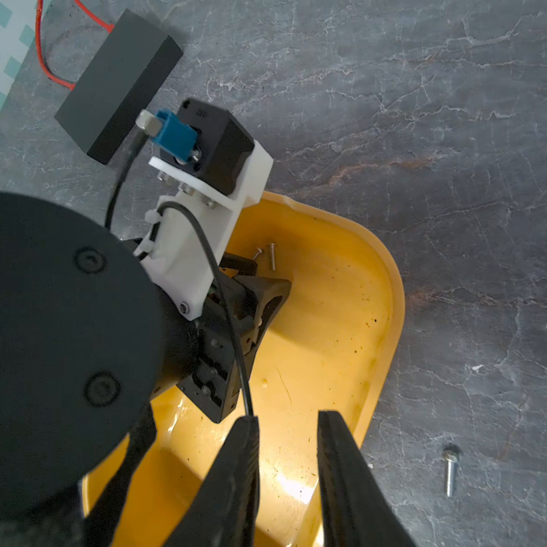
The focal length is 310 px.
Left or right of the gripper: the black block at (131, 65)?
left

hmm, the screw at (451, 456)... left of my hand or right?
right

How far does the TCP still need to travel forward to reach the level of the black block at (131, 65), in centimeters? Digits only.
35.1

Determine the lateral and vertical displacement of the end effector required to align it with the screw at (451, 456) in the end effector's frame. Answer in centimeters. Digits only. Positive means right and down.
(10.2, 9.9)

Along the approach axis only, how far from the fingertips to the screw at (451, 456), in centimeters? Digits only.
6.0

